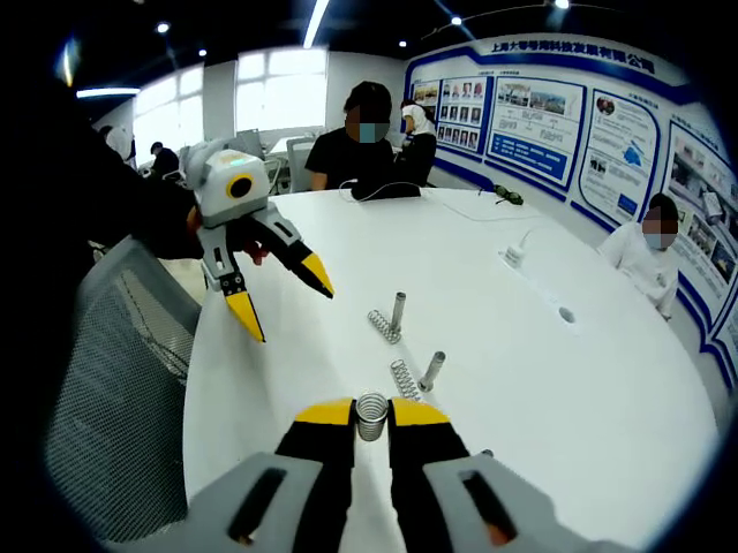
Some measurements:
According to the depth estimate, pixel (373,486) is 15.6 cm from the camera.
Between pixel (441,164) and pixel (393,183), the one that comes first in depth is pixel (393,183).
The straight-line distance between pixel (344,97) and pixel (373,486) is 506.1 cm.
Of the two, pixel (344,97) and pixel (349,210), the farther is pixel (344,97).
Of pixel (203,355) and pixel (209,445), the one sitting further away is pixel (203,355).
